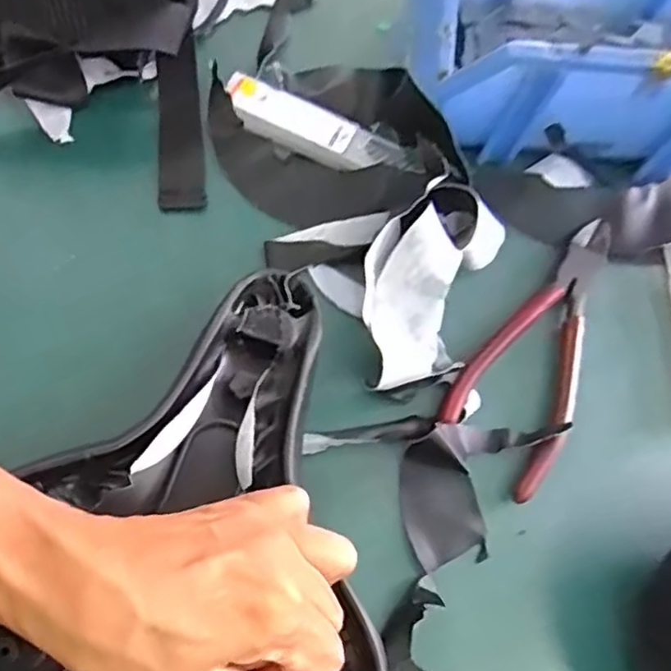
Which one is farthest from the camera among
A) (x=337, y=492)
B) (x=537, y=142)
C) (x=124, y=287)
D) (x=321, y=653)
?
(x=537, y=142)

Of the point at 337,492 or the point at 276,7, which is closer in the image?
the point at 337,492

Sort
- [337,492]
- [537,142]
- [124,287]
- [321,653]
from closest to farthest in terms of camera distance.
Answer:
[321,653], [337,492], [124,287], [537,142]

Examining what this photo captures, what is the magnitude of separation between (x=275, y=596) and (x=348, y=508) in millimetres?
132

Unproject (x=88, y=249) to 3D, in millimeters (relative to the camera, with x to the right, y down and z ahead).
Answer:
(-144, -48, 358)

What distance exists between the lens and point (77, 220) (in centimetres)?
36.1

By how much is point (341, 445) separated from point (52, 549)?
175 millimetres

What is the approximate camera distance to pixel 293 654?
0.642 ft

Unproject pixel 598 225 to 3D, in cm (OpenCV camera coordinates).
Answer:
(13.6, -5.4, 39.5)

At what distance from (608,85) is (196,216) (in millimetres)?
212

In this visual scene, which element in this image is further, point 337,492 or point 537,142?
point 537,142

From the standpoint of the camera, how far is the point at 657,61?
34.5 centimetres

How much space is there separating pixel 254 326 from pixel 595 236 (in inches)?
8.00

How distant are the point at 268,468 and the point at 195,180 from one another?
0.598 feet

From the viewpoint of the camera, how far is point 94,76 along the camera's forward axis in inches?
14.76

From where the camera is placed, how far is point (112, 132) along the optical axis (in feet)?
1.245

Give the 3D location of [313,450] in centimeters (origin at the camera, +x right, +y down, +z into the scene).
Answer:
(-1.4, 6.0, 32.5)

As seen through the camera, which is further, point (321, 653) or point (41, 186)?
point (41, 186)

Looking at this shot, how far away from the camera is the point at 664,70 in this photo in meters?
0.350

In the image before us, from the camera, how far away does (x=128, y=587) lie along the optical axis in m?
0.174

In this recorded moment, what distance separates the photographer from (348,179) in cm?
38.4

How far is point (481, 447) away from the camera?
34.2 centimetres

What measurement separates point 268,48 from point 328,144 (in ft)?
0.248
